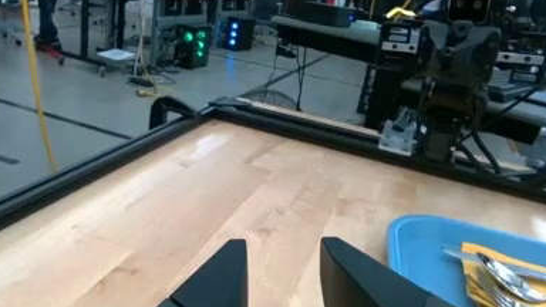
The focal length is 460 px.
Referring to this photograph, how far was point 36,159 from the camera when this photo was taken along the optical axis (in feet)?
7.81

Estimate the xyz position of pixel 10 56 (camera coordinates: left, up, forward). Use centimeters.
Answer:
(247.5, 92.1, 417.2)

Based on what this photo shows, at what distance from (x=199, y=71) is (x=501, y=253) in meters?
4.50

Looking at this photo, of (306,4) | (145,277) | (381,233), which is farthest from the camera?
(306,4)

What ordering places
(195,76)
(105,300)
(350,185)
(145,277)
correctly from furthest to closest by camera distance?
(195,76)
(350,185)
(145,277)
(105,300)

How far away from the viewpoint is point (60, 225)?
16.26 inches

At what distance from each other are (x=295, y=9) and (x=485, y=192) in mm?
822

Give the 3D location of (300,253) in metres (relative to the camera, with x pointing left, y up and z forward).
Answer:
(-0.026, -0.097, 0.446)

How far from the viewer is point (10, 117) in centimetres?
289.0

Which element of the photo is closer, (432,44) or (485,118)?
(432,44)

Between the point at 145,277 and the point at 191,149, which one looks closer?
the point at 145,277

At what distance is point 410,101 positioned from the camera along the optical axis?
109.3 centimetres

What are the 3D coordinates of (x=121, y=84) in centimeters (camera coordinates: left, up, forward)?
(131.8, 59.8, 392.1)

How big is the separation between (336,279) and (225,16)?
5301 mm

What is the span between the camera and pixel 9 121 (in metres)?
2.81

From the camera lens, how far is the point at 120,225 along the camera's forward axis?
0.43m

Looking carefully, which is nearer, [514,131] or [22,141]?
[514,131]

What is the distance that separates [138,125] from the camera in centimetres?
303.3

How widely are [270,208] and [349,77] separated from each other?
4.62 metres

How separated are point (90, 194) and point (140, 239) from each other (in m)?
0.10

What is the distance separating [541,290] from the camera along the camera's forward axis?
441 millimetres

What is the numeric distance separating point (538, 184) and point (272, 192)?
1.371 ft

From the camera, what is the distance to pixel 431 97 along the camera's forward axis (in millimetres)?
709
